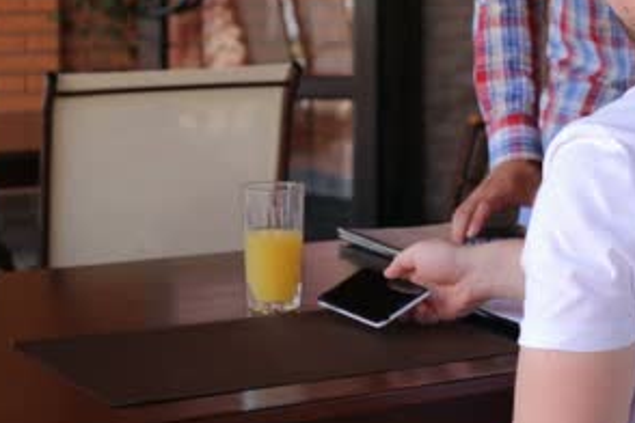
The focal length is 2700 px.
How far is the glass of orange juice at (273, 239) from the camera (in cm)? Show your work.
Edge pixels: (273, 181), (273, 312)
True size ≈ 15.9 cm
Apparent size = 312 - 181 = 131 px
Depth = focal length · true size / apparent size = 2700 · 15.9 / 131 = 327.7 cm
